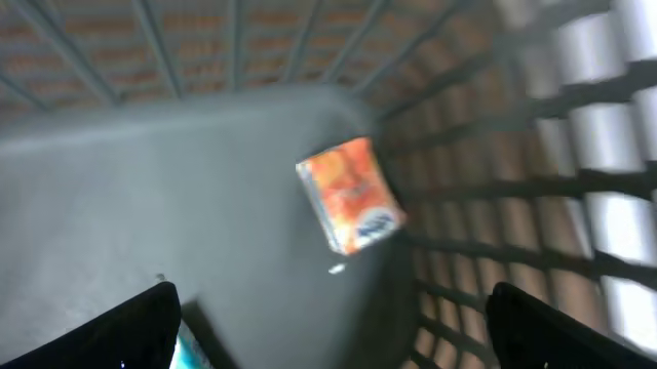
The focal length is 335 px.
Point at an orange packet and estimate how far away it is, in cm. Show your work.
Pixel: (351, 195)
Edges: (329, 147), (373, 243)
Size in the image = √((373 - 329)² + (243 - 147)²) = 106 px
True size ≈ 7.5 cm
Depth = focal length · true size / size in the image = 335 · 7.5 / 106 = 23.7 cm
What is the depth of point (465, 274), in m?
0.21
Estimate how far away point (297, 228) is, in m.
0.25
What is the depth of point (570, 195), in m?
0.14
